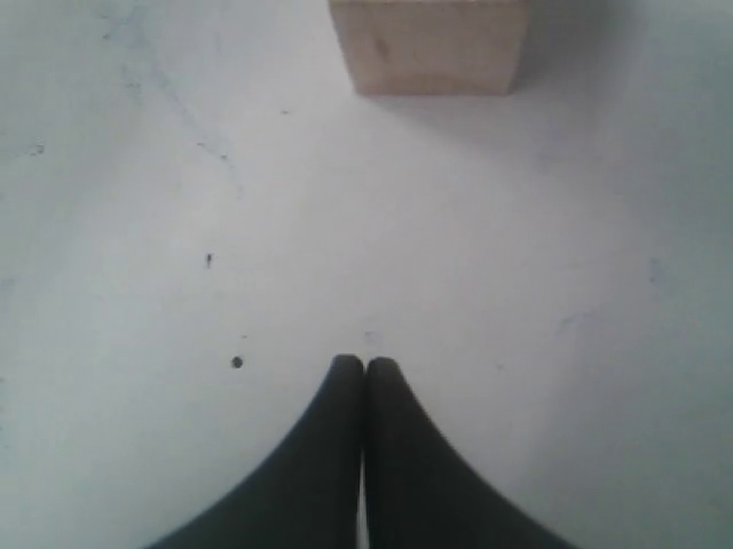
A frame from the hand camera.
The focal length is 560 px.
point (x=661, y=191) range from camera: 21 centimeters
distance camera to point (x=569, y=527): 20 centimeters
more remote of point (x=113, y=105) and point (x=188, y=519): point (x=113, y=105)
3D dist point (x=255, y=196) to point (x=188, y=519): 13 centimeters
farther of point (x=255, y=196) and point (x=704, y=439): point (x=255, y=196)
